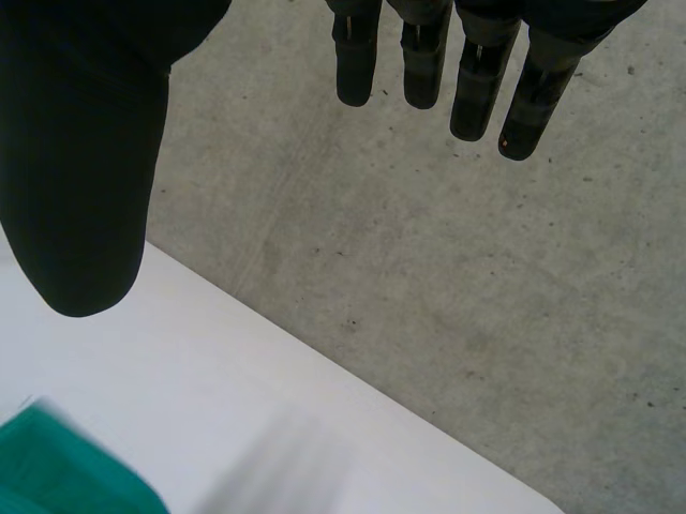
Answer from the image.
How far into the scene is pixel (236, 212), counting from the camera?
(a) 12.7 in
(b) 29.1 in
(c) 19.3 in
(b)
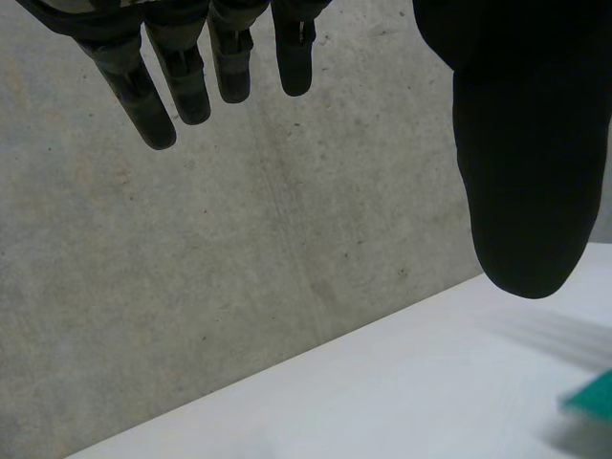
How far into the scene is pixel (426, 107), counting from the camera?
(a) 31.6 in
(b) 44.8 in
(a)
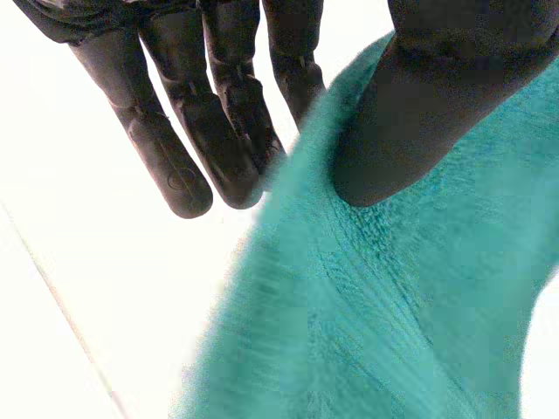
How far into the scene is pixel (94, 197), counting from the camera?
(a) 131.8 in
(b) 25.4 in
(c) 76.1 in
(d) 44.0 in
(b)
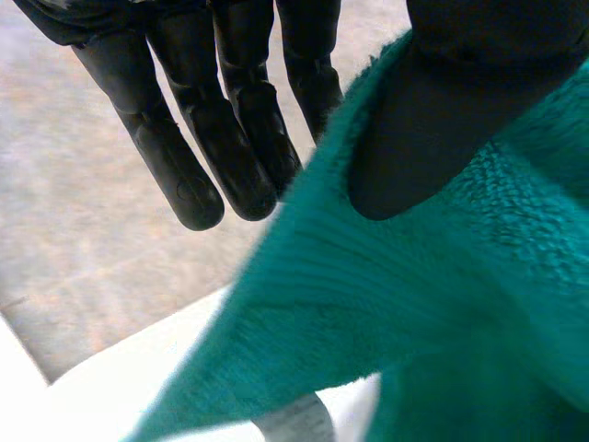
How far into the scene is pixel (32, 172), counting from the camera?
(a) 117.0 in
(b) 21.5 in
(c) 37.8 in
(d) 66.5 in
(b)
